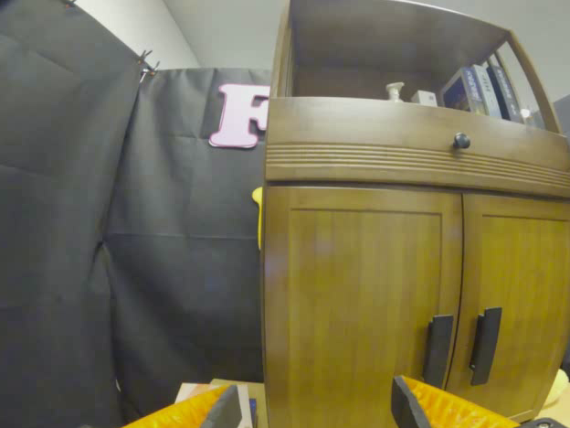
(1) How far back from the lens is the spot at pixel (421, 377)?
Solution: 30.3 cm
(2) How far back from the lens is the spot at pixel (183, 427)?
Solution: 7.9 cm
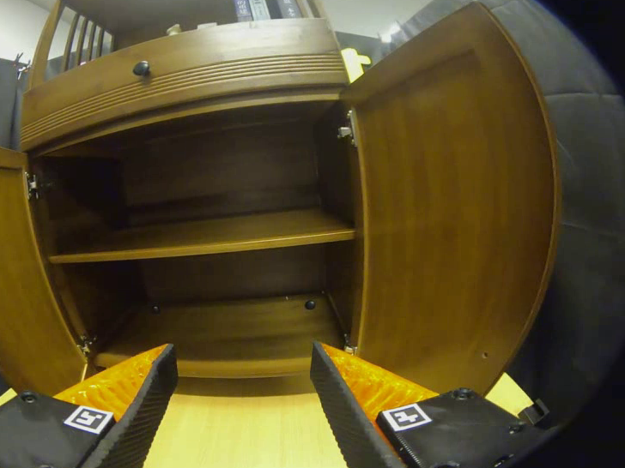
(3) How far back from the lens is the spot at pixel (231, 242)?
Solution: 34.3 cm
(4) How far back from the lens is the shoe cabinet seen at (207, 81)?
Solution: 26.9 cm
